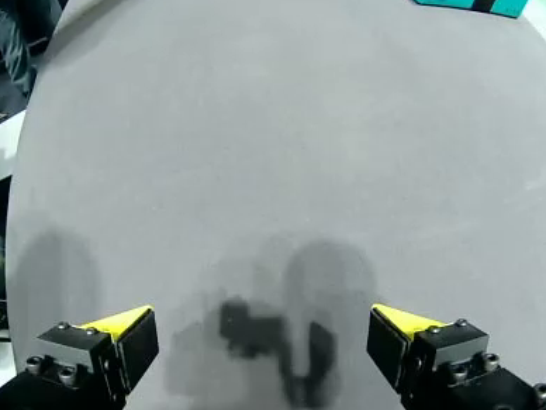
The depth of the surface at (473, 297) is 21.5 centimeters.
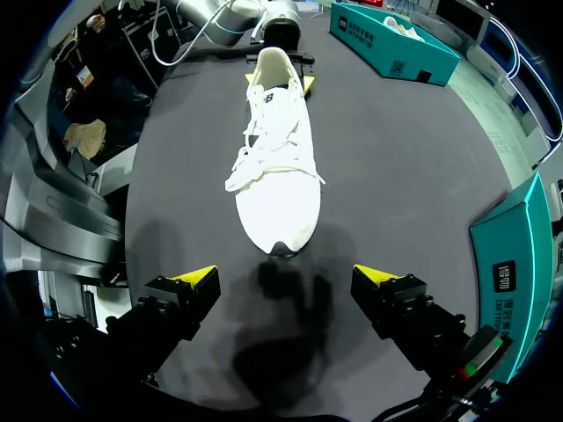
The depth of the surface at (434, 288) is 18.9 centimeters.
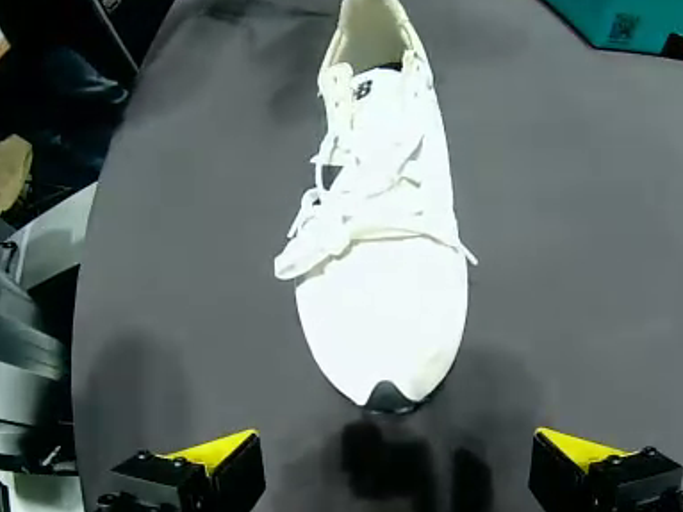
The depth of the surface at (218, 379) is 24.6 centimeters.
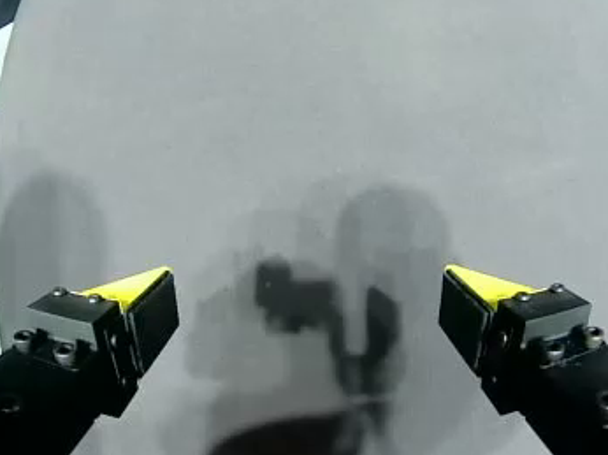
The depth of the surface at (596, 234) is 22.0 centimeters.
